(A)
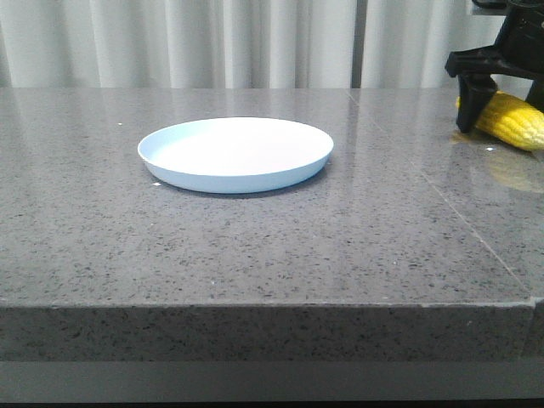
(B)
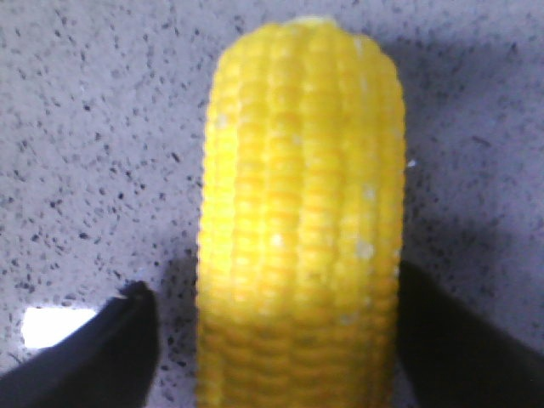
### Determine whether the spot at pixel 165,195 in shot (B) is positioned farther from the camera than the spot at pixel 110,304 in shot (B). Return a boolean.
true

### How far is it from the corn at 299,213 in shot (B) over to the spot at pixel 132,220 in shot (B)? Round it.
7 cm

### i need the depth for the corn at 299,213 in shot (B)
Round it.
9 cm

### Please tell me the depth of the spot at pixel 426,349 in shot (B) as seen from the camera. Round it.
10 cm

